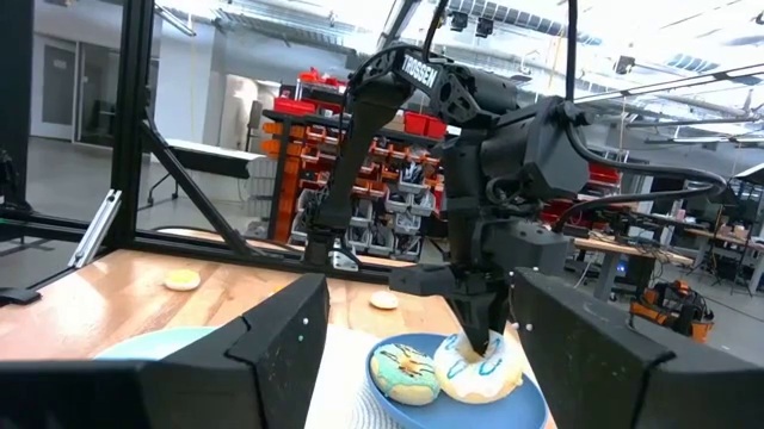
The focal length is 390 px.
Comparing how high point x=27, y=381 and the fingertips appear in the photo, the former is lower.
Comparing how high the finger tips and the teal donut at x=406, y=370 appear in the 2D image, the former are higher.
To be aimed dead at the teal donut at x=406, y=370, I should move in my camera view down.
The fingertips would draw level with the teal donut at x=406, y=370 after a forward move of 22.8cm.
